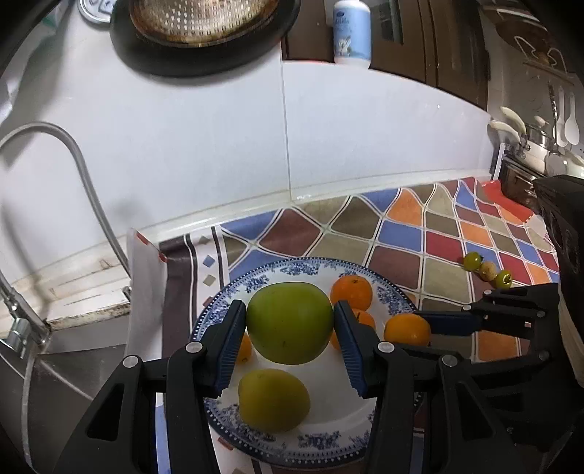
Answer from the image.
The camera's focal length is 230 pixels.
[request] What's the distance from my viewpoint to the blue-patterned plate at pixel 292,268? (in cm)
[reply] around 25.6 cm
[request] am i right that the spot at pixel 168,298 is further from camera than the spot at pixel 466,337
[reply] yes
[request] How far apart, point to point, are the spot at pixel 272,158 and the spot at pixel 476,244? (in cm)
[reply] around 35.7 cm
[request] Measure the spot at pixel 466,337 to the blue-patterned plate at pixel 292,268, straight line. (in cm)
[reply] around 21.4 cm
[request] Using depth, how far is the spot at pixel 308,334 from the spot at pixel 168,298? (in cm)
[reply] around 20.4 cm
